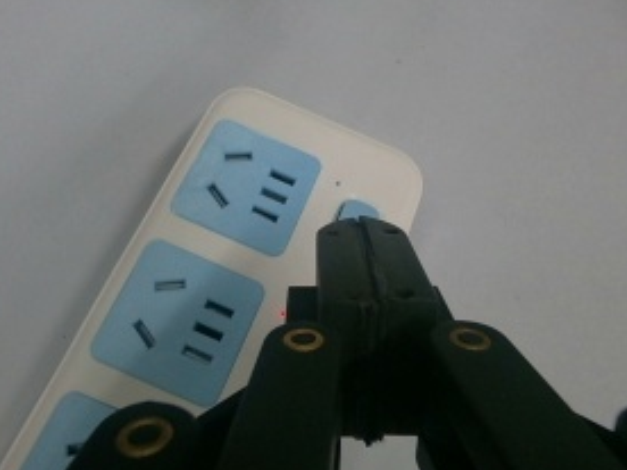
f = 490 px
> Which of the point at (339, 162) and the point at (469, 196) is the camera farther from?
The point at (469, 196)
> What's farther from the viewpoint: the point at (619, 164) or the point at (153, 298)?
The point at (619, 164)
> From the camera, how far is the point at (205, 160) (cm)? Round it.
Around 14 centimeters
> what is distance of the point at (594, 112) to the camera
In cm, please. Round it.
Around 21 centimeters
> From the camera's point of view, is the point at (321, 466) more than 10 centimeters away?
No
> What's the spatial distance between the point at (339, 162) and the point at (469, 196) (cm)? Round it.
Around 6 centimeters
